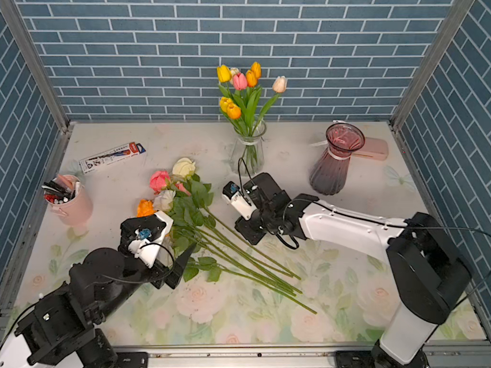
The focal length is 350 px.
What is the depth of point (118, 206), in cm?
101.7
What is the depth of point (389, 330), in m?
0.617
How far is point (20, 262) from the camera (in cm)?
93.6
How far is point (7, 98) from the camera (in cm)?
94.9
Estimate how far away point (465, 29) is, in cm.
94.8
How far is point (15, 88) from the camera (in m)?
0.988
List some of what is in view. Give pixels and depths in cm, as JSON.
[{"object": "pink rose", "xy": [157, 181], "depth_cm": 100.1}, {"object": "cream rose", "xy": [183, 165], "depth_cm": 106.0}, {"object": "pale pink tulip", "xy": [279, 86], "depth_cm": 93.5}, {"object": "pink pen holder cup", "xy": [71, 199], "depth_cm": 89.5}]
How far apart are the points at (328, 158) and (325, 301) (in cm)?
36.2
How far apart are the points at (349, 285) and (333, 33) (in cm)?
69.1
